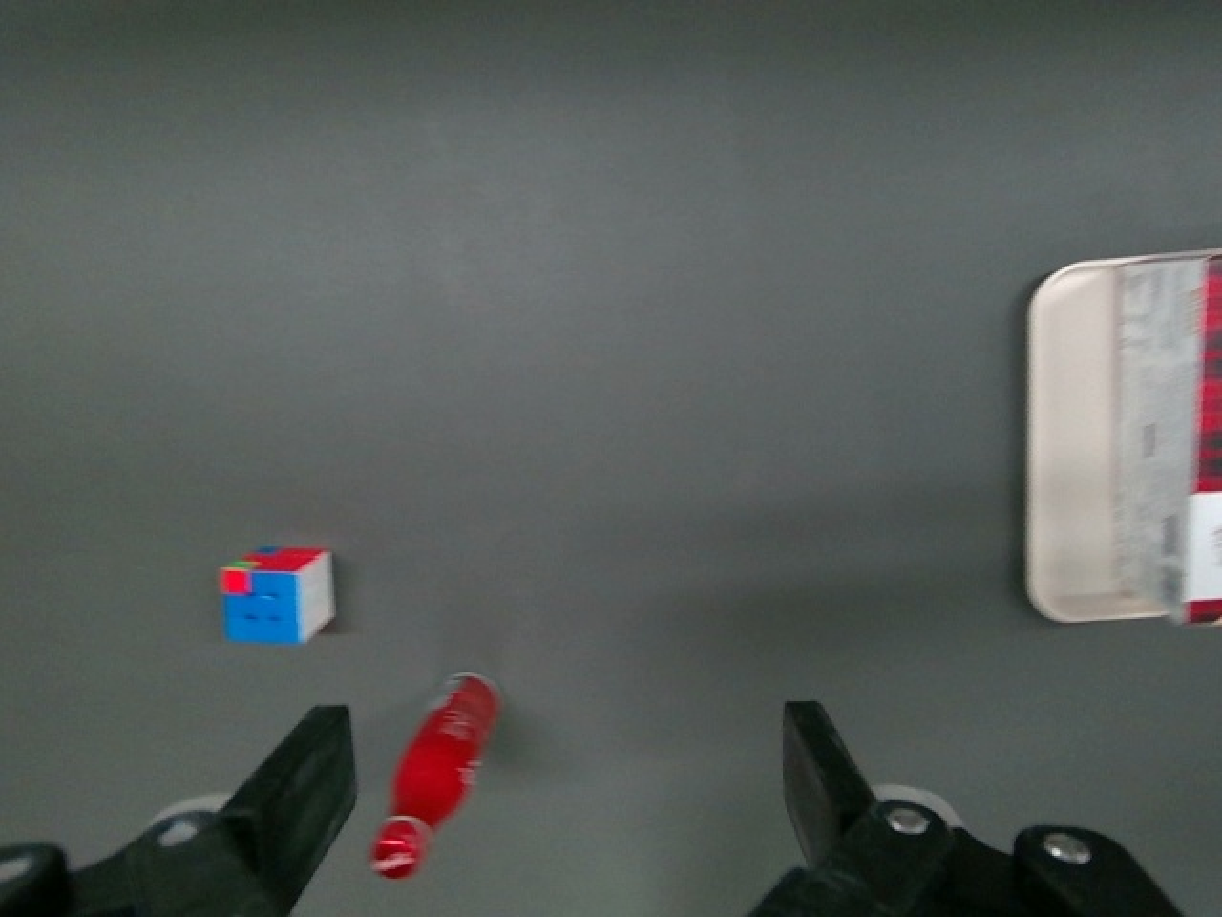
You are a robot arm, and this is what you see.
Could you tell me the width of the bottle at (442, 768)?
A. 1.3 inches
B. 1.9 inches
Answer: B
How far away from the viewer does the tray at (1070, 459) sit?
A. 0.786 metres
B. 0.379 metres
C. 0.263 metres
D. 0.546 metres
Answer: D
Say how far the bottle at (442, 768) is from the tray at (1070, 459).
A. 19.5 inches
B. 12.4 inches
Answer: A
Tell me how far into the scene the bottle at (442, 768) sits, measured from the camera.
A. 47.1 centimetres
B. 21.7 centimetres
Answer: A
